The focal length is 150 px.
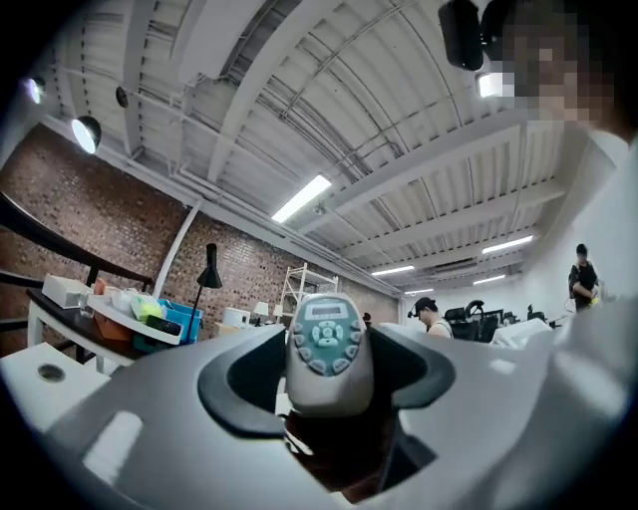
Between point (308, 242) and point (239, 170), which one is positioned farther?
point (308, 242)

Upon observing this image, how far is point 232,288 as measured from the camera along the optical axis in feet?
7.729

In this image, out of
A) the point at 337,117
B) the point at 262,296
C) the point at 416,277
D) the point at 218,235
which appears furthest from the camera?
the point at 416,277

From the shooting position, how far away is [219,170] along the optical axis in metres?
1.871

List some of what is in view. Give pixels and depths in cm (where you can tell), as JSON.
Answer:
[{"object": "person", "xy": [431, 313]}, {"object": "remote", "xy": [326, 343], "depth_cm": 7.8}]

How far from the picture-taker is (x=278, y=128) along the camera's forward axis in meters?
1.511

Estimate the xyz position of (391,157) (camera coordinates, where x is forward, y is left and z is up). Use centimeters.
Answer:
(172.5, -92.7, 126.8)

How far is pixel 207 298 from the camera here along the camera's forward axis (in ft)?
6.642

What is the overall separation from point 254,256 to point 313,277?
1.248m

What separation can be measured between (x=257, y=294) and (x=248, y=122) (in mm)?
2723

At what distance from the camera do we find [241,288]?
8.092 feet

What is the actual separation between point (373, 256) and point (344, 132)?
135.21 inches

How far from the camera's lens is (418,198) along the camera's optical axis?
2260 millimetres

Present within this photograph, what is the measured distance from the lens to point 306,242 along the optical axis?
11.085ft

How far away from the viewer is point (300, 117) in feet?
4.500

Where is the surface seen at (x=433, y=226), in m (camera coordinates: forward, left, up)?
(2.614, -2.234, 0.516)

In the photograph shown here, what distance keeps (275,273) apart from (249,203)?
1.528 metres

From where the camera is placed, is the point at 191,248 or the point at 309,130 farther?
the point at 191,248
